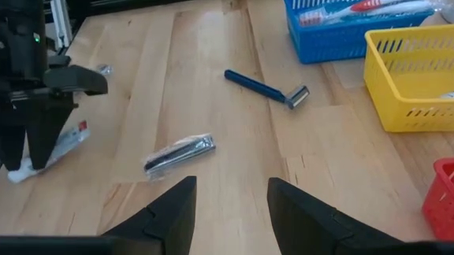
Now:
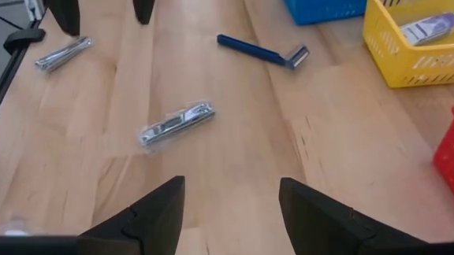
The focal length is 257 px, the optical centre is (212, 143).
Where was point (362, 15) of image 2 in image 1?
[363, 58]
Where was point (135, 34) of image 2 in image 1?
[150, 65]
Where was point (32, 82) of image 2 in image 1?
hidden
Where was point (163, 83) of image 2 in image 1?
[171, 114]
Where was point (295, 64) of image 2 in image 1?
[294, 104]
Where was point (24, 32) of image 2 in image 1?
[54, 58]
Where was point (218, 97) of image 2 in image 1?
[220, 131]
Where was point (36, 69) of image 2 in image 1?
hidden
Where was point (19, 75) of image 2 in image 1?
hidden
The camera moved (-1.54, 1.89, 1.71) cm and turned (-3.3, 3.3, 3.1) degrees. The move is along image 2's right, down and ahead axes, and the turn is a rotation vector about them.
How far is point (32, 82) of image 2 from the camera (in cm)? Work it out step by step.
In image 1: hidden, so can't triangulate
Depth by eye ≈ 33.4 cm
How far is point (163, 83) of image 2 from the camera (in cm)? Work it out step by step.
In image 1: (171, 114)
Lens distortion: small
Without the rotation = (171, 114) rotated by (3.3, -3.3, -3.1) degrees = (153, 101)
Disparity in y = 101 − 83 = 18 px
Pixels from centre = 101 − 143 = -42 px
Depth = (focal length × move down − pixels from centre × move ahead) / disparity = (257 × 1.89 − (-42) × 1.71) / 18 = (485.73 − (-71.82)) / 18 = 557.55 / 18 = 31.0 cm
